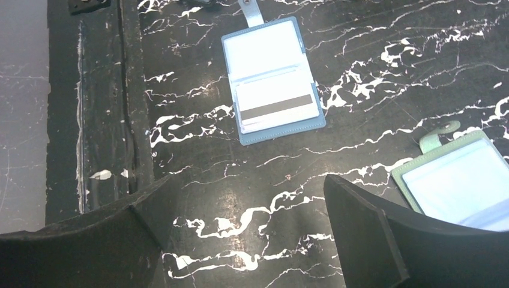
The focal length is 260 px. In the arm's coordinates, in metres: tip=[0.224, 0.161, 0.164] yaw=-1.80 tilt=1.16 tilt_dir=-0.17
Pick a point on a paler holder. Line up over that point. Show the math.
Paler holder: pixel (460, 177)
Spot straight below the gripper: (272, 201)
Gap right in the image ≈ 0.193 m
Gap up in the image ≈ 0.017 m
Image right, in the arm's axes = (cos(yaw), sin(yaw)) = (cos(-1.80), sin(-1.80)) = (-0.227, -0.974)
Image up, in the arm's axes = (-sin(yaw), cos(yaw)) = (0.974, -0.227)
Move = gap right × image right + gap up × image up = 0.193 × (-0.227, -0.974) + 0.017 × (0.974, -0.227) = (-0.027, -0.192) m
New position = tip + move = (0.224, 0.161) + (-0.027, -0.192) = (0.197, -0.031) m
Distance to move = √((-0.027)² + (-0.192)²) = 0.194 m
Lined up before the move (within 0.02 m)? 0.194 ≥ 0.02, so no
